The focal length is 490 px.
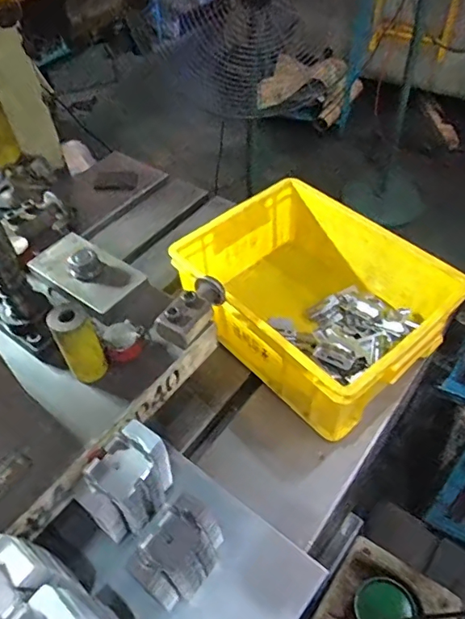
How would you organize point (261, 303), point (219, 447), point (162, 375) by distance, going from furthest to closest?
point (261, 303), point (219, 447), point (162, 375)

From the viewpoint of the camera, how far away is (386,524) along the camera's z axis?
1507 mm

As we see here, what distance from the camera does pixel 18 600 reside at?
0.38 metres

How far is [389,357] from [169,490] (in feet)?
1.02

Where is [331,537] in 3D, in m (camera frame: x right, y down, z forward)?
(0.166, 0.383, 0.828)

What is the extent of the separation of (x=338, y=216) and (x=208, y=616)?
1.816 ft

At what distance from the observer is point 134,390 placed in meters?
0.57

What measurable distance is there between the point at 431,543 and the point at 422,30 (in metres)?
2.35

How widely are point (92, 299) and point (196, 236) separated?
0.19 metres

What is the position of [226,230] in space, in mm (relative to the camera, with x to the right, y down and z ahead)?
(-9, -123, 761)

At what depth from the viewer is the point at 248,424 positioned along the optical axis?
0.66 meters

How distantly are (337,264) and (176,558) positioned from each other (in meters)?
0.55

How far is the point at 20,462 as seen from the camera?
1.673 ft

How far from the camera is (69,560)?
0.54m

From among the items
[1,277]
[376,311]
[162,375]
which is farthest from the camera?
[376,311]

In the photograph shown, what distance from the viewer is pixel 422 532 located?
4.848 ft

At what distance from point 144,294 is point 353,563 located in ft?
1.50

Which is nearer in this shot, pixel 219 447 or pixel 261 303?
pixel 219 447

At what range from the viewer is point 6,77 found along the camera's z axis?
0.88m

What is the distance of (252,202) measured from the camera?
2.557 ft

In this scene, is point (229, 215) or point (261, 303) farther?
point (261, 303)

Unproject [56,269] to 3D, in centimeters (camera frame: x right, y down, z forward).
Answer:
(-23.3, -5.3, 65.0)

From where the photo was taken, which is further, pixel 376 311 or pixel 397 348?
pixel 376 311
